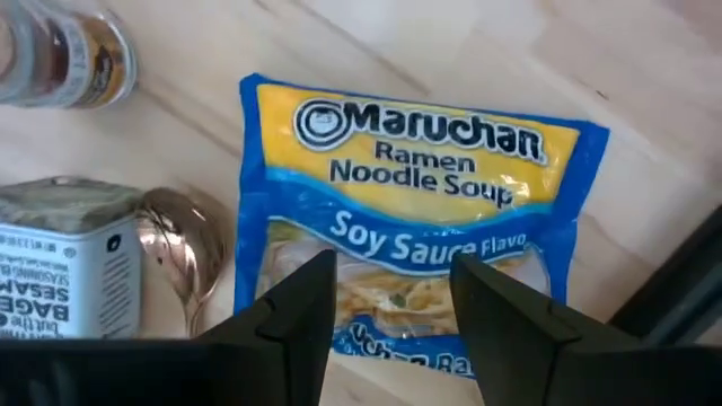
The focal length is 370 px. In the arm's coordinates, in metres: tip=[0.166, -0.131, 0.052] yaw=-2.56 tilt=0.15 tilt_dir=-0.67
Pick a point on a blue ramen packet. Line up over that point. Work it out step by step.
Blue ramen packet: at (407, 236)
Where the gripper would land: (393, 242)
Gap right in the image ≈ 0.005 m
Gap up in the image ≈ 0.002 m
Image right, in the arm's axes = (cos(yaw), sin(yaw)) = (cos(-2.56), sin(-2.56)) = (-0.836, -0.549)
Image up, in the arm's axes = (-sin(yaw), cos(yaw)) = (0.549, -0.836)
Move = gap right × image right + gap up × image up = 0.005 × (-0.836, -0.549) + 0.002 × (0.549, -0.836) = (-0.003, -0.004) m
Target = tip + move = (0.166, -0.131) + (-0.003, -0.004) = (0.163, -0.135) m
Distance to move = √((-0.003)² + (-0.004)²) = 0.005 m
Lined up already (within 0.02 m)? 0.005 < 0.02, so yes
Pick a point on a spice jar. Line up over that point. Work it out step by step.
Spice jar: at (62, 51)
Where the gripper would land: (393, 242)
Gap right in the image ≈ -0.115 m
Gap up in the image ≈ 0.066 m
Image right, in the arm's axes = (cos(yaw), sin(yaw)) = (cos(-2.56), sin(-2.56)) = (-0.836, -0.549)
Image up, in the arm's axes = (-sin(yaw), cos(yaw)) = (0.549, -0.836)
Move = gap right × image right + gap up × image up = -0.115 × (-0.836, -0.549) + 0.066 × (0.549, -0.836) = (0.132, 0.008) m
Target = tip + move = (0.166, -0.131) + (0.132, 0.008) = (0.298, -0.123) m
Distance to move = √(0.132² + 0.008²) = 0.132 m
Lined up already (within 0.02 m)? 0.132 ≥ 0.02, so no
